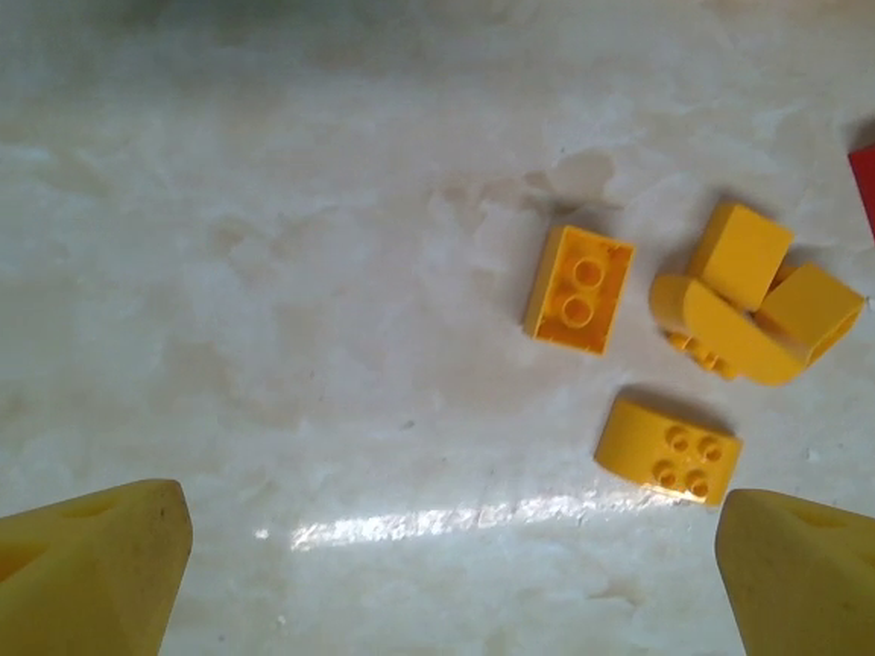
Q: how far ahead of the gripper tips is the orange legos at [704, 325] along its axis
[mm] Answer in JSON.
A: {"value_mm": 143}
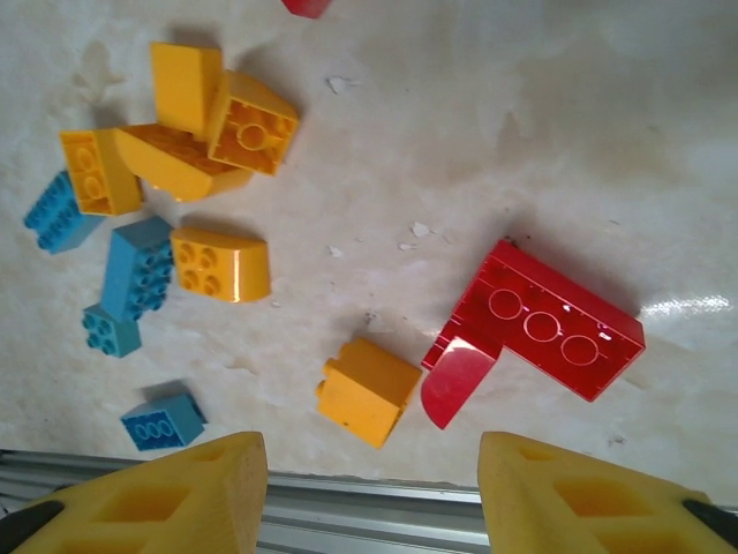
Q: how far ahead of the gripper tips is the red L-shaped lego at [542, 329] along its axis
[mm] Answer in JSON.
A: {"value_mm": 79}
